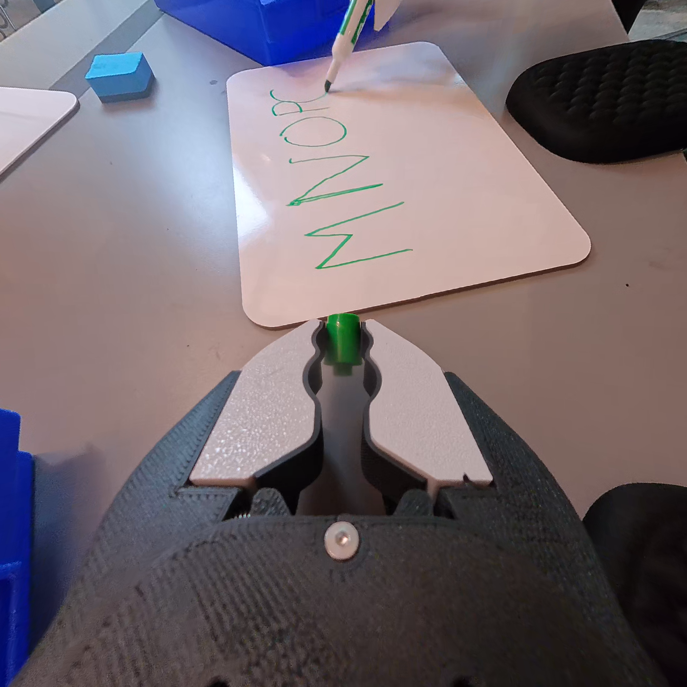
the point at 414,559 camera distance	5 cm.
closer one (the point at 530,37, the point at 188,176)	The point at 188,176.
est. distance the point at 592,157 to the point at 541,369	19 cm.
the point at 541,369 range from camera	16 cm.
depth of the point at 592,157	22 cm.
